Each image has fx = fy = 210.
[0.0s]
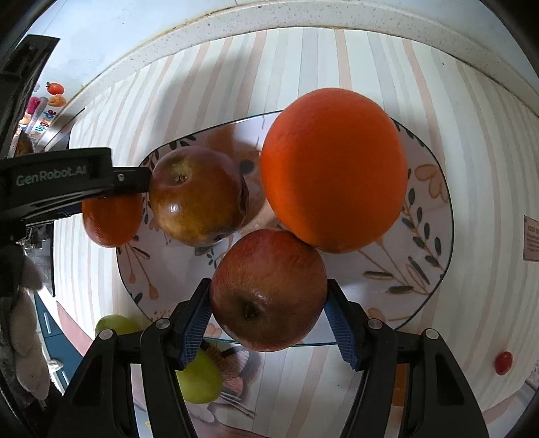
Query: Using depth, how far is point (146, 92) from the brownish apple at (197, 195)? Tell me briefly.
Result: It's about 24.7 cm.
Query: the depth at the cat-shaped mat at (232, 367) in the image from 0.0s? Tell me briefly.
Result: It's 15.4 cm away.
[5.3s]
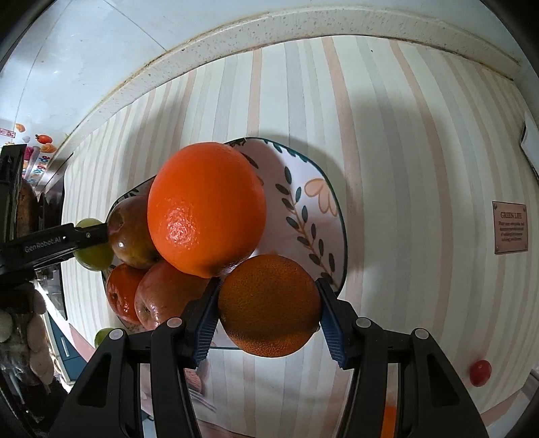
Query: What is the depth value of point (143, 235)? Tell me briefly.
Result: Somewhere near 13.7 cm.
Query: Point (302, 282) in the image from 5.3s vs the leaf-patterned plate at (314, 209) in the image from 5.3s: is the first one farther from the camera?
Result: No.
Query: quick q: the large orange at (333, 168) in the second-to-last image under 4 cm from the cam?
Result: No.
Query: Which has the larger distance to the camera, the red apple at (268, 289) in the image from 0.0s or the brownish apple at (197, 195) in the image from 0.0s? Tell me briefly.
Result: Probably the brownish apple.
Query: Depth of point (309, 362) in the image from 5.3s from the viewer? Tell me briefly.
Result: 14.5 cm or so.
